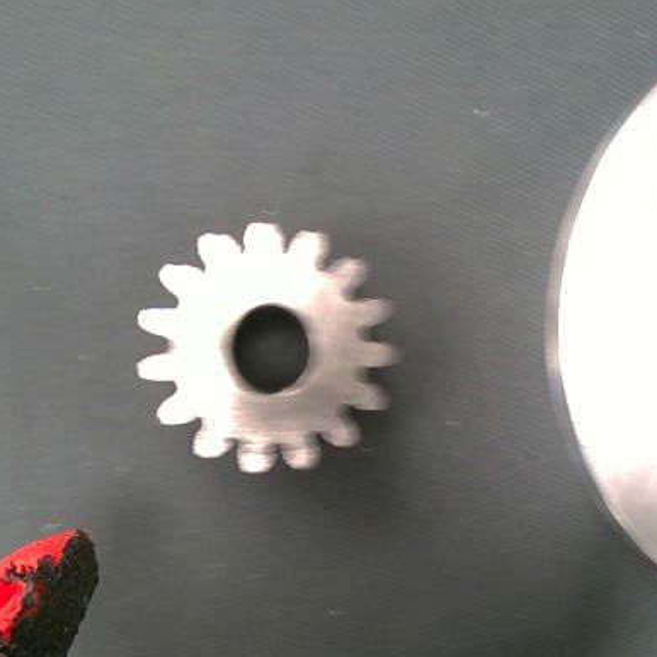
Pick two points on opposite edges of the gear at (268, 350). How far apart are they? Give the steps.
Actual size ≈ 4.2 cm
Edge pixels: (268, 223), (268, 468)
Size in the image = 468 − 223 = 245 px
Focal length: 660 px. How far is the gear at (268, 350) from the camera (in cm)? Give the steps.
Distance = focal length × actual size ÷ size in the image = 660 × 4.2 ÷ 245 = 11.3 cm
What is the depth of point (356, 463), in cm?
13.8
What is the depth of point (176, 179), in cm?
12.7
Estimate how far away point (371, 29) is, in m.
0.13
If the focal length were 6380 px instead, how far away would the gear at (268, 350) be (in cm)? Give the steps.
Distance = focal length × actual size ÷ size in the image = 6380 × 4.2 ÷ 245 = 109.4 cm
